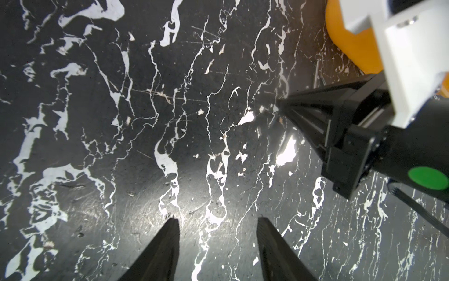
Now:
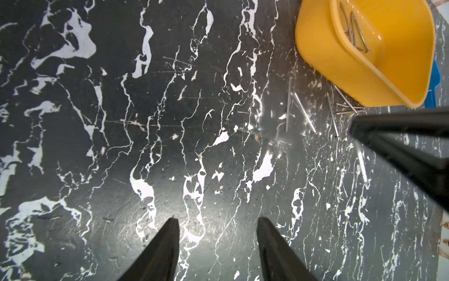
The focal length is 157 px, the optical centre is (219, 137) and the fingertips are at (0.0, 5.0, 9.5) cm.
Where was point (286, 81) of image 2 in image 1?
[313, 63]
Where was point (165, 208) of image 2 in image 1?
[188, 186]
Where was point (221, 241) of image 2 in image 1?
[242, 224]
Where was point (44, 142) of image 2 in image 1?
[69, 106]
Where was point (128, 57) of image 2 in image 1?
[156, 23]
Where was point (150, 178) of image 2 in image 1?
[174, 153]
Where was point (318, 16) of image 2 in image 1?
out of view
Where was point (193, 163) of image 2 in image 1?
[217, 141]
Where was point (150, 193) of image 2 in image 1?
[174, 169]
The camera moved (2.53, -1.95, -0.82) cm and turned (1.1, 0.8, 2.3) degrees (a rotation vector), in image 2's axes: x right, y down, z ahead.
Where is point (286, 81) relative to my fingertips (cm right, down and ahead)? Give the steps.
Same point in image 1: (313, 63)
Lens distortion: small
With the camera's turn undone = (313, 63) rotated by (-1.1, -0.8, -2.3) degrees = (306, 64)
Disparity in x = 306 - 286 = 20 px
Pixels from centre = 306 - 219 = 87 px
Depth = (focal length * move right - pixels from centre * move ahead) / disparity = (157 * 2.53 - 87 * (-0.82)) / 20 = (397.21 - (-71.34)) / 20 = 468.55 / 20 = 23.4 cm
Right of the camera ~ 10.0 cm
Down from the camera ~ -7.8 cm
From the fingertips = (right, down, depth) - fingertips = (10.0, -7.8, 23.4) - (0.0, 5.0, 9.5) = (10.0, -12.8, 13.9) cm
Would the fingertips close on that exact spot? no
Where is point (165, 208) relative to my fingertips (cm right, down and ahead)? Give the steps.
Same point in image 1: (188, 186)
Lens distortion: small
With the camera's turn undone = (188, 186) rotated by (-1.1, -0.8, -2.3) degrees = (188, 191)
Disparity in x = 188 - 165 = 23 px
Pixels from centre = 188 - 219 = -31 px
Depth = (focal length * move right - pixels from centre * move ahead) / disparity = (157 * 2.53 - (-31) * (-0.82)) / 23 = (397.21 - 25.42) / 23 = 371.79 / 23 = 16.2 cm
Right of the camera ~ -5.5 cm
Down from the camera ~ 6.9 cm
From the fingertips = (right, down, depth) - fingertips = (-5.5, 6.9, 16.2) - (0.0, 5.0, 9.5) = (-5.5, 1.9, 6.7) cm
Would the fingertips close on that exact spot? no
